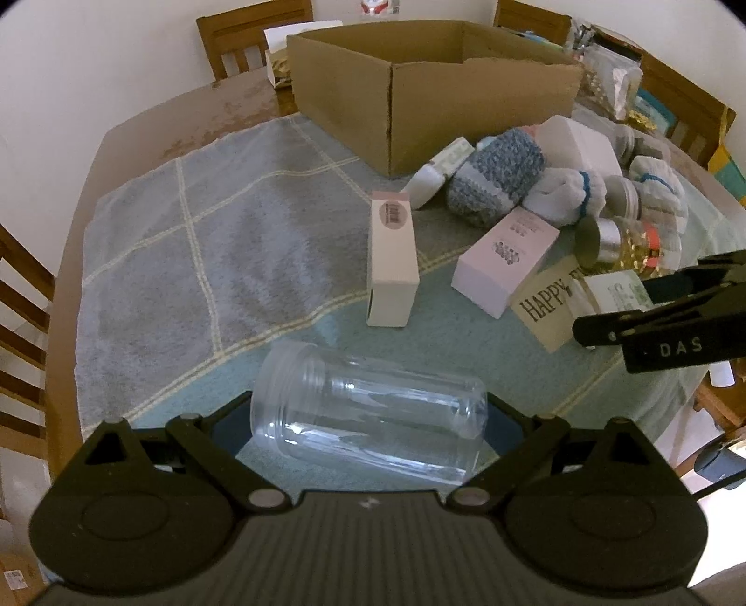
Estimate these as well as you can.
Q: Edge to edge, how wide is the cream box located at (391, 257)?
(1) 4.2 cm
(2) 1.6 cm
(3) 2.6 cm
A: 3
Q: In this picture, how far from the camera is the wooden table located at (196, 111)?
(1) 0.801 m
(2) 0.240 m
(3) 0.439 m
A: 3
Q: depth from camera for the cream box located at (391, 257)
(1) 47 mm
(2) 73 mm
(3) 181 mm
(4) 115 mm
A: 3
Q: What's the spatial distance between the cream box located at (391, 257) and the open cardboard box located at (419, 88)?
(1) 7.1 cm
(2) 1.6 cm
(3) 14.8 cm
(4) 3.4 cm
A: 3
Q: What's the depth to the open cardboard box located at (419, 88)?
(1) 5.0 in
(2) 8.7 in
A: 2
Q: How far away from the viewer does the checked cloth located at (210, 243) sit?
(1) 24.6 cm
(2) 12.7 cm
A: 1
